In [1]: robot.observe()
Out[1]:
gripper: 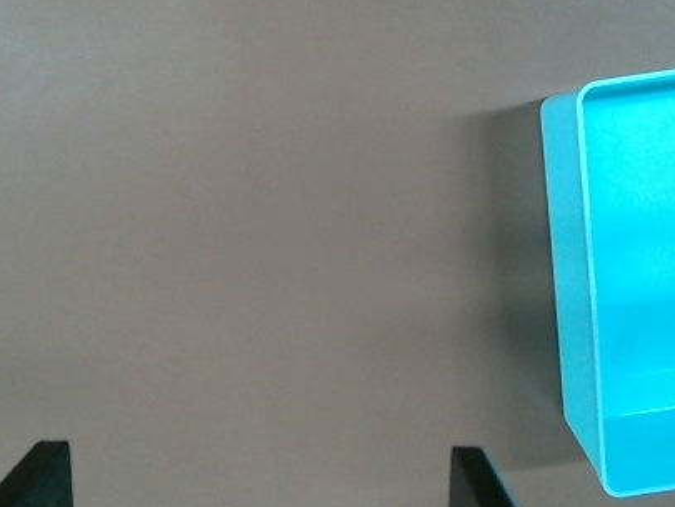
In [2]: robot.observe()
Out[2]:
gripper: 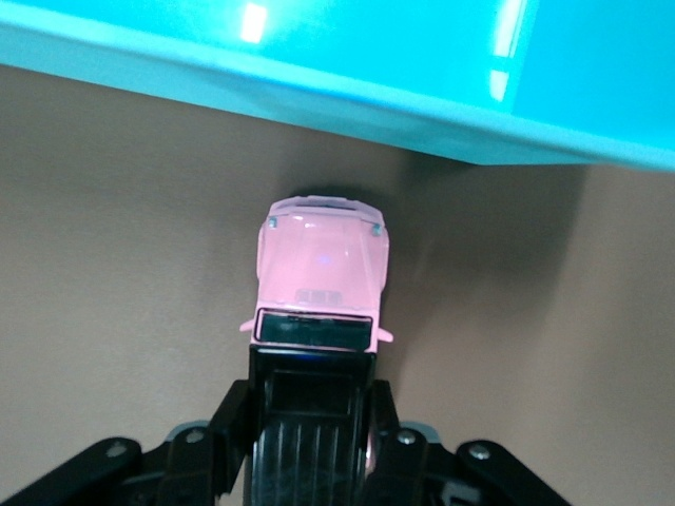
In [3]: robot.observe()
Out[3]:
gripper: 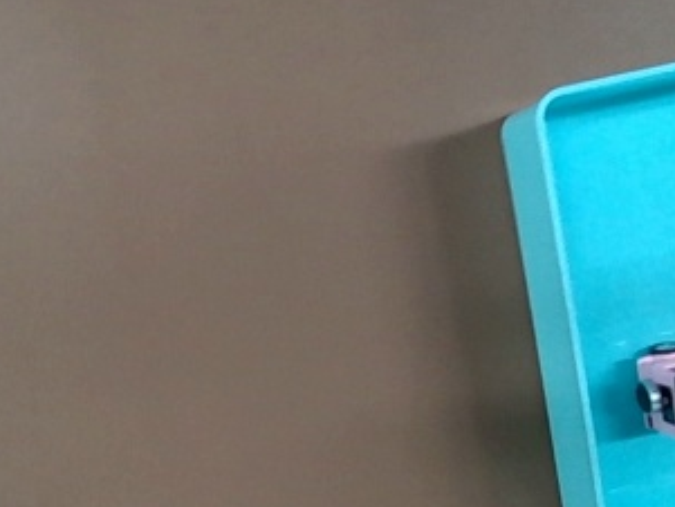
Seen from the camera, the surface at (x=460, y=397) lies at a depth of 58.7 cm.
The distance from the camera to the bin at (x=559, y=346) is 52.6 cm.
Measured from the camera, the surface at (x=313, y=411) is 57.7 cm away.
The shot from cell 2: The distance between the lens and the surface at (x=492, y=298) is 19.3 cm.
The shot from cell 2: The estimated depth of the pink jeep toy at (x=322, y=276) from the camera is 14.4 cm.
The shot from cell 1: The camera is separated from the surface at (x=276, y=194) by 55.6 cm.
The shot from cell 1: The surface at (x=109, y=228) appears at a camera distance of 55.6 cm.
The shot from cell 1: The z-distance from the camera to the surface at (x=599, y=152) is 56.2 cm.
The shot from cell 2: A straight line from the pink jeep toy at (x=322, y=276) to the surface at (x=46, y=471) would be 17.5 cm long.
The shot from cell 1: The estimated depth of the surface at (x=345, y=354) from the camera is 59.2 cm.
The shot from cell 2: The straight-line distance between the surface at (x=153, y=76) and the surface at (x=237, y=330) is 11.5 cm.
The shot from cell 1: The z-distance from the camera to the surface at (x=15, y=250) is 55.6 cm.
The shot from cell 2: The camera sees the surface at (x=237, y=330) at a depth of 19.1 cm.
